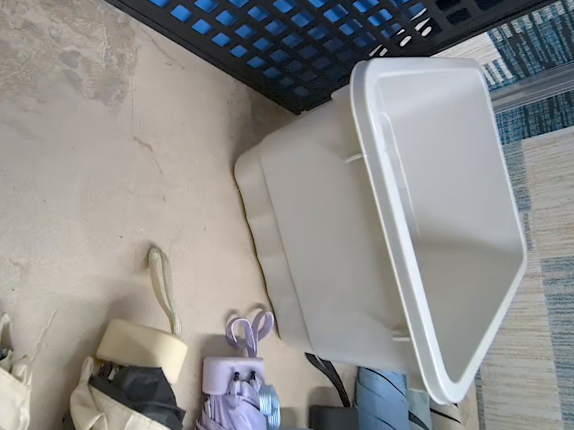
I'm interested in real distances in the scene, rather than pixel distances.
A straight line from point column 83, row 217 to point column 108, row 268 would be 3.5 cm long.
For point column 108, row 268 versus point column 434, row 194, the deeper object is point column 434, row 194.
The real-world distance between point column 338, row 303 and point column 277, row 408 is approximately 10.1 cm.
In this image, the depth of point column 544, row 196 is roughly 79.3 cm.
